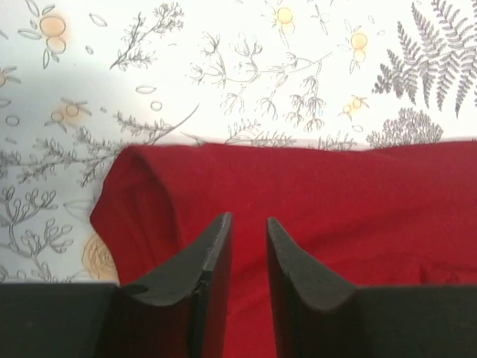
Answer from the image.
Should the end effector go left or right so it's aligned with the red cloth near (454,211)?
right

What is the remaining forward travel for the fingers to reach the red cloth in m?
0.085 m

